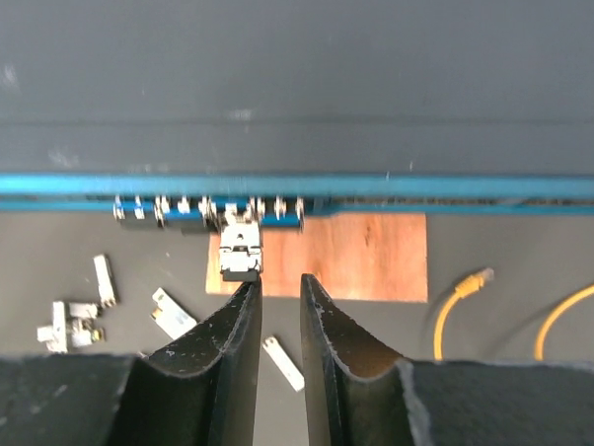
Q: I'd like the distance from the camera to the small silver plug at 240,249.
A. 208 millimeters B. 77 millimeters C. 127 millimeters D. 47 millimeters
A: C. 127 millimeters
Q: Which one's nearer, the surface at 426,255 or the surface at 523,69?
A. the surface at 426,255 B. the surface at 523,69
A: B. the surface at 523,69
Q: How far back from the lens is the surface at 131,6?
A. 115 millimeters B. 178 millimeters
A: A. 115 millimeters
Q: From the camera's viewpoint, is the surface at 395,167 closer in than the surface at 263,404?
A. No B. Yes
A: B. Yes
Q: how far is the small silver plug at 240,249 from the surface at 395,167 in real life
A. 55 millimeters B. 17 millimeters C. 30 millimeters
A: A. 55 millimeters
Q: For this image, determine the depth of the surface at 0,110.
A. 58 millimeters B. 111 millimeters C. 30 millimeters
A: B. 111 millimeters
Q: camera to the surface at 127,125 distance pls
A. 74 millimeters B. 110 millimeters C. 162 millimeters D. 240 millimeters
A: B. 110 millimeters
